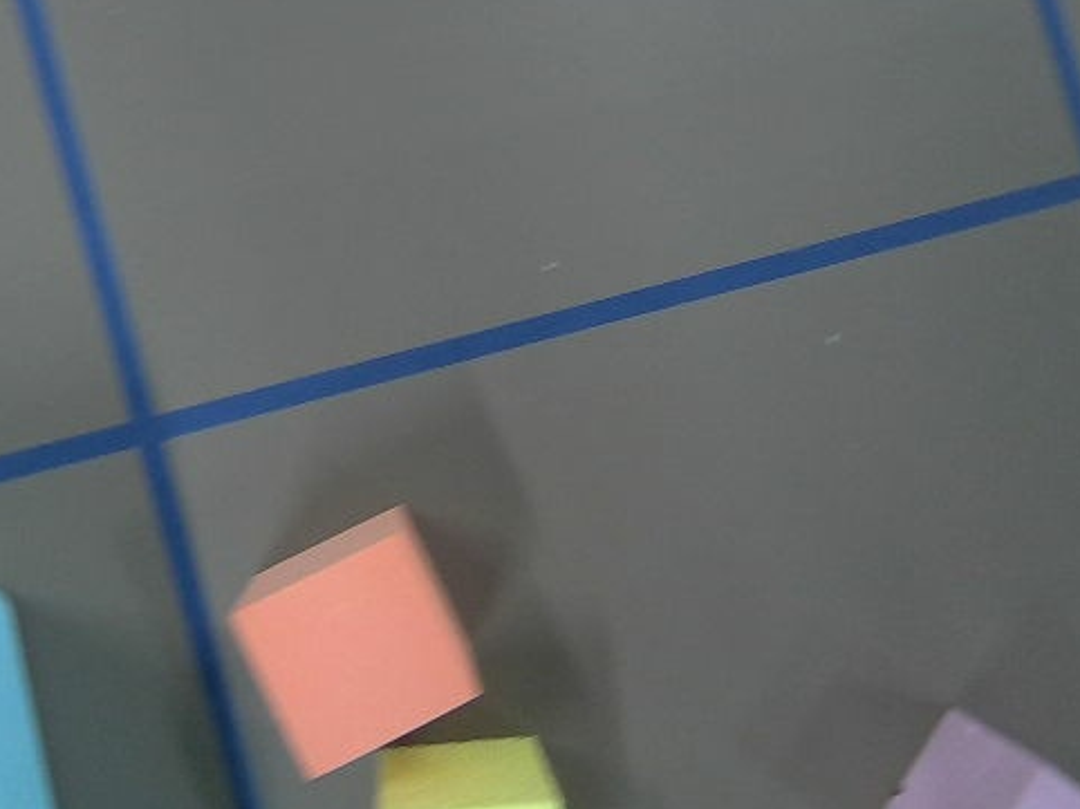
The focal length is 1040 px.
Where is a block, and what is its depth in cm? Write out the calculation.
Location: (350, 639)
Edge pixels: (262, 689), (446, 597)
Size in the image = √((446 − 262)² + (689 − 597)²) = 206 px
Physical size ≈ 6.6 cm
Distance from the camera = focal length × physical size ÷ size in the image = 1040 × 6.6 ÷ 206 = 33.3 cm
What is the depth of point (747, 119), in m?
0.42
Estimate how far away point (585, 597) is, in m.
0.40
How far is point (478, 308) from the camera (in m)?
0.40
